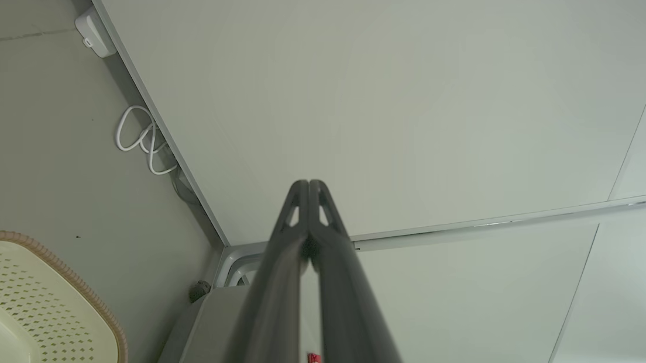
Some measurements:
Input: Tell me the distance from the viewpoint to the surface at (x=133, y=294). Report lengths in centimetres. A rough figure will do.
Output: The camera is 64 centimetres from the surface at (x=133, y=294).
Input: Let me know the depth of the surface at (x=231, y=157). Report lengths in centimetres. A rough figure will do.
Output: Roughly 77 centimetres from the viewpoint.
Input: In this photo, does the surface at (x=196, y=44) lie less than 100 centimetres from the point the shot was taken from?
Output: Yes.
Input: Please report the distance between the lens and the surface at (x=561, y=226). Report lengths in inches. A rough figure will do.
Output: Its depth is about 34 inches.
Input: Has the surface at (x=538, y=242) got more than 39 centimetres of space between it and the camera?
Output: Yes.
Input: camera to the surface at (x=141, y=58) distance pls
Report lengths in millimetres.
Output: It's roughly 623 millimetres from the lens.
